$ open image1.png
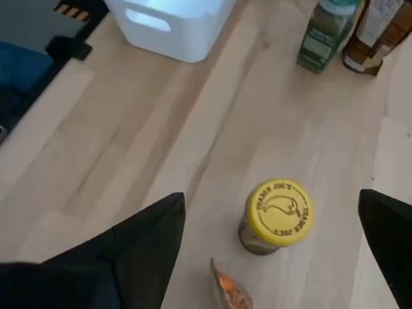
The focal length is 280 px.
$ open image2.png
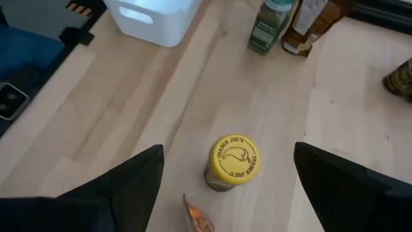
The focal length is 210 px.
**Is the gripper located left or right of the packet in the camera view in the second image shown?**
Left.

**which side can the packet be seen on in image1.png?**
Right.

